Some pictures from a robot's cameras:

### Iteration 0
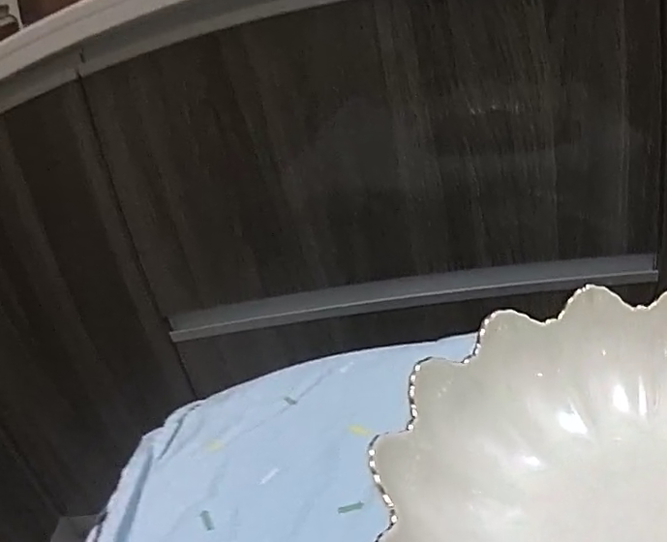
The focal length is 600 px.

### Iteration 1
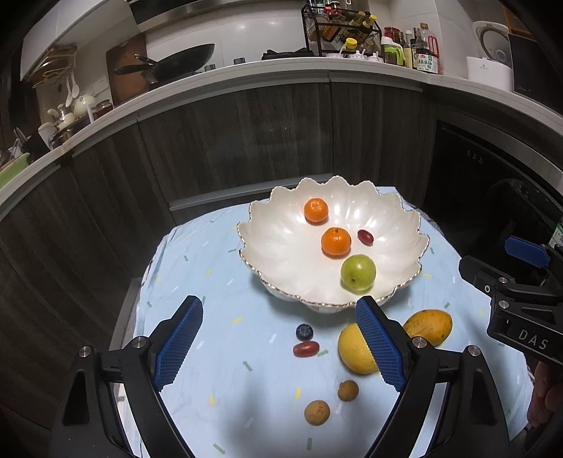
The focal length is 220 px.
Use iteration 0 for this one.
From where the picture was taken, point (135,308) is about 71.2 cm away.
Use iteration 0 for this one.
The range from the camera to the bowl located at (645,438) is 30.3 cm.
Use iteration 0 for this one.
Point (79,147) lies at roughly 62.2 cm from the camera.
